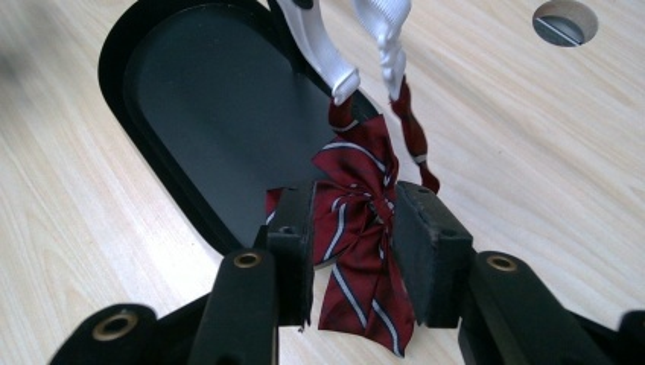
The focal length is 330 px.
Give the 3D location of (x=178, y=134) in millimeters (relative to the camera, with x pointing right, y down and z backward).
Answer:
(-125, -42, -289)

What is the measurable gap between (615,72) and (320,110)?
0.233 m

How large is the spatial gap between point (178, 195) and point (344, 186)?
0.434 ft

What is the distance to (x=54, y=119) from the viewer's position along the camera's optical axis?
1.039 feet

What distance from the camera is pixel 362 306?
212 millimetres

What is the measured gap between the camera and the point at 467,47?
28.0 cm

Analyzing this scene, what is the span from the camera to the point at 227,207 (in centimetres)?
26.2

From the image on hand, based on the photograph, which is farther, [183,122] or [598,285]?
[183,122]

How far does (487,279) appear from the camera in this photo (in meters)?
0.062

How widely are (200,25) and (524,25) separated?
29.5 cm

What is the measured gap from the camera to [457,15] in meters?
0.291

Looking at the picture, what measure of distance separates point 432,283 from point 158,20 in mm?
365

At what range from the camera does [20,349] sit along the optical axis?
252mm

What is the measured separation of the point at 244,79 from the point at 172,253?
159 millimetres

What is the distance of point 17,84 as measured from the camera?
1.108ft

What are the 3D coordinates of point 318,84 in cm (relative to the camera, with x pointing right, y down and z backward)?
(-0.3, -8.3, -28.2)

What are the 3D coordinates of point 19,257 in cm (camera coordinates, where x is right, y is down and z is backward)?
(-25.4, 6.3, -27.6)

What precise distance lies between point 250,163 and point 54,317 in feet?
0.633

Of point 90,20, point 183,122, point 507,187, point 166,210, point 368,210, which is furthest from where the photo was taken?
point 90,20

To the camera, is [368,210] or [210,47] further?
[210,47]

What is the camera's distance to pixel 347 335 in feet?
0.734

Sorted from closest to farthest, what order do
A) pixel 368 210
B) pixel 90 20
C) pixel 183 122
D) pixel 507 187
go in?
pixel 368 210 < pixel 507 187 < pixel 183 122 < pixel 90 20

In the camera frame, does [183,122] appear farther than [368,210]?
Yes
